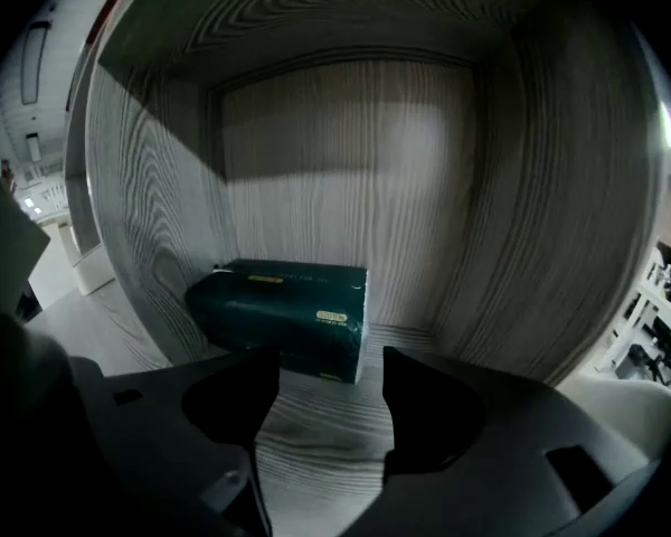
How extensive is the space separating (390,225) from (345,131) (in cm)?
8.7

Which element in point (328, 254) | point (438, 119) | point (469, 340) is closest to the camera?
point (438, 119)

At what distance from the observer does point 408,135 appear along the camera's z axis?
0.337 feet

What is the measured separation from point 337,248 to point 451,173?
11.9 cm

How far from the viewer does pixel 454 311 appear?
141mm

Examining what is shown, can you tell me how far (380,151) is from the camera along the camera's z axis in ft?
0.372

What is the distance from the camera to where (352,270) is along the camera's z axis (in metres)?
0.162

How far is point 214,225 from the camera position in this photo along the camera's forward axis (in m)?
0.151

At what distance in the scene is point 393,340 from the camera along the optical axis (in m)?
0.185

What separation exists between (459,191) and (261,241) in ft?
0.645

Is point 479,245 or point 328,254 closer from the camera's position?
point 479,245

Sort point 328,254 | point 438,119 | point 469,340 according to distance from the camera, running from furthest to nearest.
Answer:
point 328,254 > point 469,340 > point 438,119

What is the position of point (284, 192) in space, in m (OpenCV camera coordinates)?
(-0.047, -0.070, 0.145)

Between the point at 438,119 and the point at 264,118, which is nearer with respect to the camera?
the point at 438,119

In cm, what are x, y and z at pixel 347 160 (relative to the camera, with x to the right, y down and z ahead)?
(1.0, -8.7, 12.2)

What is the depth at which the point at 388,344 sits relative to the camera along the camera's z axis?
0.599ft

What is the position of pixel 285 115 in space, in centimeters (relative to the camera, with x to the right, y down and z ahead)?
(-4.2, -12.9, 10.9)

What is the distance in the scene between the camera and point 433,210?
0.125 metres

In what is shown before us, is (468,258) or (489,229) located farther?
(468,258)

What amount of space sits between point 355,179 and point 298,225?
6.8cm

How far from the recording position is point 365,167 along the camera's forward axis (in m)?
0.122

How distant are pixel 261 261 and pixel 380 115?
0.183 meters

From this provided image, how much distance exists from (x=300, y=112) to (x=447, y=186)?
13.5 cm
